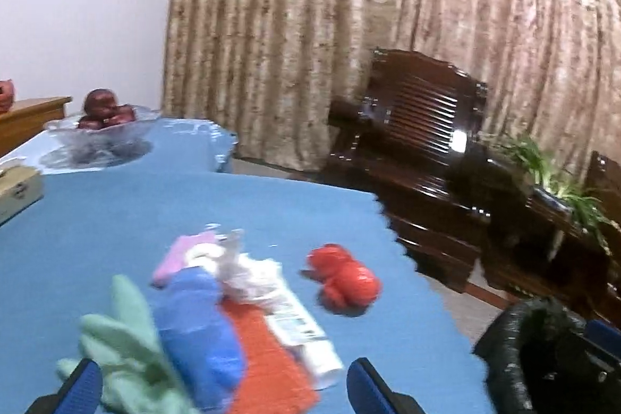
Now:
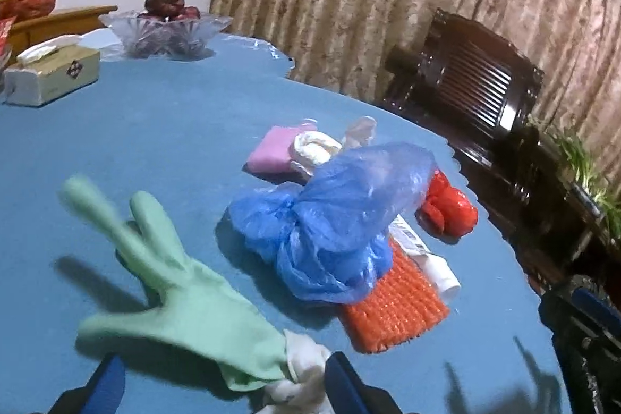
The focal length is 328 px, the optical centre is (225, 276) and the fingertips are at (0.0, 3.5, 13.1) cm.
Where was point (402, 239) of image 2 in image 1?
[288, 329]
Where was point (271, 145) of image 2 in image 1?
[173, 260]
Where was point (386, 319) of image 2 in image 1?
[253, 411]
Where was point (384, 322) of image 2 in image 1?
out of view
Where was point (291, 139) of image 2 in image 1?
[186, 253]
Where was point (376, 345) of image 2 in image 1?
out of view
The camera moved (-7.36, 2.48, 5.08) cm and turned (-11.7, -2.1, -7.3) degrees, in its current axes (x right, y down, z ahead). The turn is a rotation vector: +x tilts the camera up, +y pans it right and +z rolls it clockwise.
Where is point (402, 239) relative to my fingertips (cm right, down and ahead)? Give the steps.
Match in image 1: (288, 329)
Lens distortion: too large to triangulate
Depth ≈ 22.4 cm
Right of the camera ≈ 13.6 cm
Down from the camera ≈ -2.9 cm
Offset = (right, down, depth) − fingertips = (13.6, -2.9, 22.4) − (0.0, 3.5, 13.1) = (13.6, -6.4, 9.3) cm
Is that point where the fingertips would close? no
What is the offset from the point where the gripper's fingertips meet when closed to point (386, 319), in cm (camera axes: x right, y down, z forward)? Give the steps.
Match in image 1: (253, 411)
Lens distortion: too large to triangulate
Depth ≈ 16.6 cm
Right of the camera ≈ 9.0 cm
Down from the camera ≈ 2.4 cm
Offset = (right, down, depth) − fingertips = (9.0, 2.4, 16.6) − (0.0, 3.5, 13.1) = (9.0, -1.1, 3.5) cm
Is that point where the fingertips would close? no
